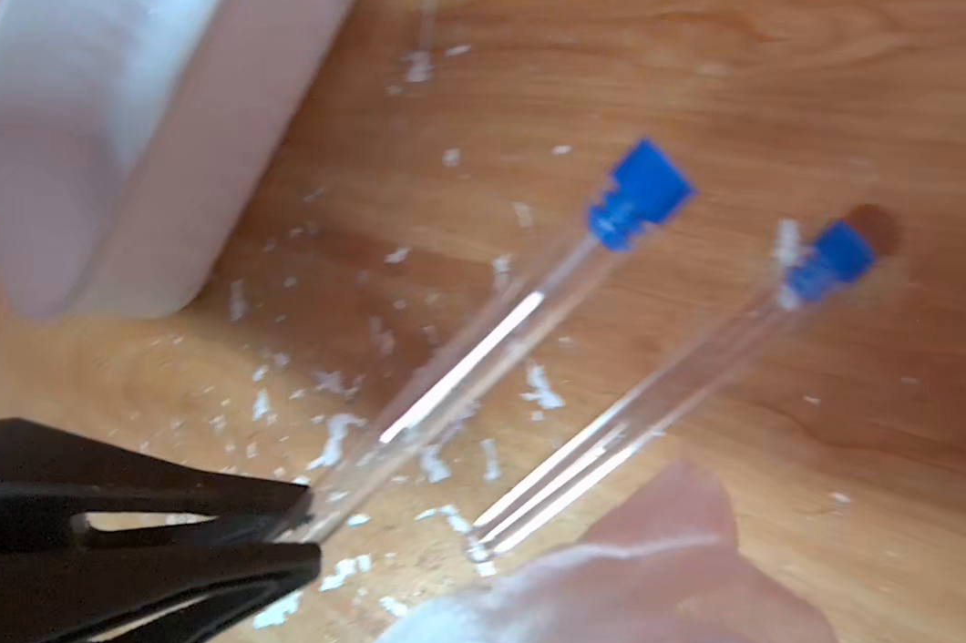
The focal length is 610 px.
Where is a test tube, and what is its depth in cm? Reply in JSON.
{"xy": [860, 239], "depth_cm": 17.1}
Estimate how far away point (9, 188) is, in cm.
33.8
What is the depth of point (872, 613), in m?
0.175
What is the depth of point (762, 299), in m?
0.195
